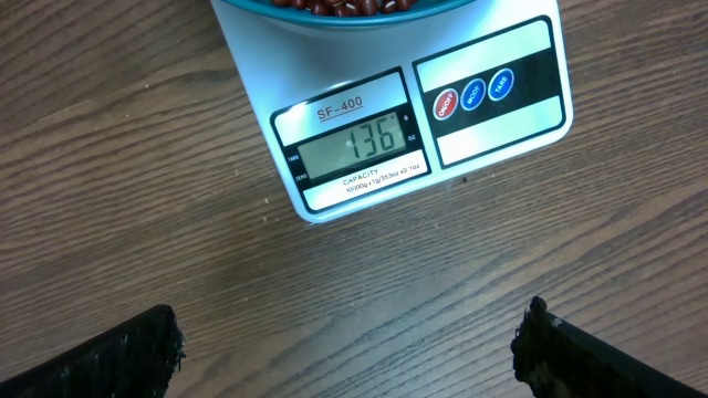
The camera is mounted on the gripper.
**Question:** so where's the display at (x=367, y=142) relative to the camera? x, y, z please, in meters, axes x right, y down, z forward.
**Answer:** (0.006, -0.029, 0.181)

